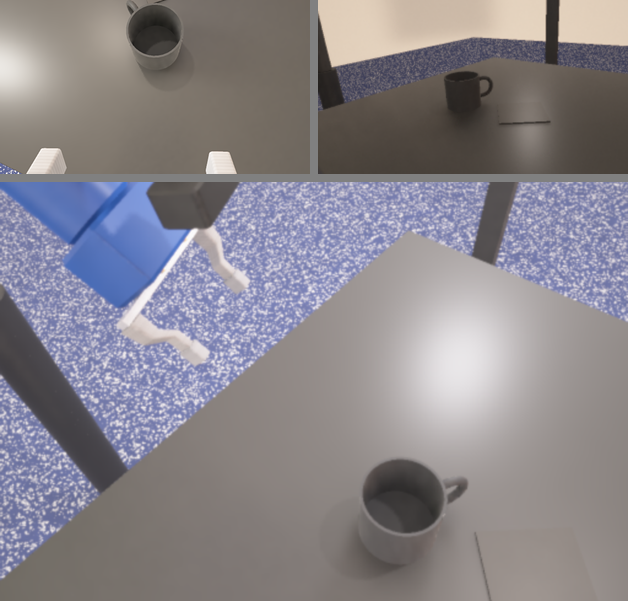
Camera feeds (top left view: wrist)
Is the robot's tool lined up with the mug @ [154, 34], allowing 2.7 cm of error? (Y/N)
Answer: N
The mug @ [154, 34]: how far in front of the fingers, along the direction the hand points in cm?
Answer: 32.5 cm
